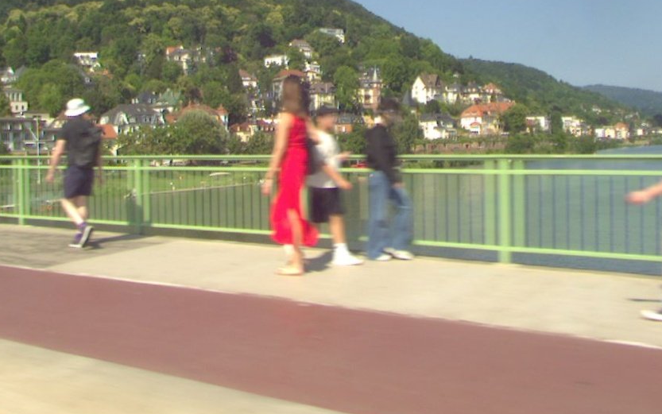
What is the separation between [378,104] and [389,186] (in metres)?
0.83

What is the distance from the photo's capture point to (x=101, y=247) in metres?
9.49

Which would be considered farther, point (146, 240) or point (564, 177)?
point (146, 240)

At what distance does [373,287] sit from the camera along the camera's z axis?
275 inches

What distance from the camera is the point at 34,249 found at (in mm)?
9295

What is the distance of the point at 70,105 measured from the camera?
9.18 meters

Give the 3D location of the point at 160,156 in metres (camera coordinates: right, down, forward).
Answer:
(-2.27, -0.65, 10.18)

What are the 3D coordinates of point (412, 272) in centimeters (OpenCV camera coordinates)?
(77, 60, 768)

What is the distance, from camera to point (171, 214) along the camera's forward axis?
1026 centimetres

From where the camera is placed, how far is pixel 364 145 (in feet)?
26.4

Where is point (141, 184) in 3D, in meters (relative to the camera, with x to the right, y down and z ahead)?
(-2.59, -0.29, 10.46)

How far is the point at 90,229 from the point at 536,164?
16.6 ft

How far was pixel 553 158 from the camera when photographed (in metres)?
7.66

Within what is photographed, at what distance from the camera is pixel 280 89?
7.27 meters

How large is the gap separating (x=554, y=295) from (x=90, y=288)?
402 centimetres

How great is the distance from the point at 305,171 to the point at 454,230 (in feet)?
5.92

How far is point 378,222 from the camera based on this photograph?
8215 millimetres

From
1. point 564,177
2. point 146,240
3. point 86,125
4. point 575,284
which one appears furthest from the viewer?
point 146,240

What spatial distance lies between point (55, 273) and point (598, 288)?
511cm

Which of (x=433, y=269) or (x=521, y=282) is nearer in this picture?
(x=521, y=282)

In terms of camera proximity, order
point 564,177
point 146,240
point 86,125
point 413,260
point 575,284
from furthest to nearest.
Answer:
point 146,240 → point 86,125 → point 413,260 → point 564,177 → point 575,284

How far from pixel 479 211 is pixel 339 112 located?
1.73 m
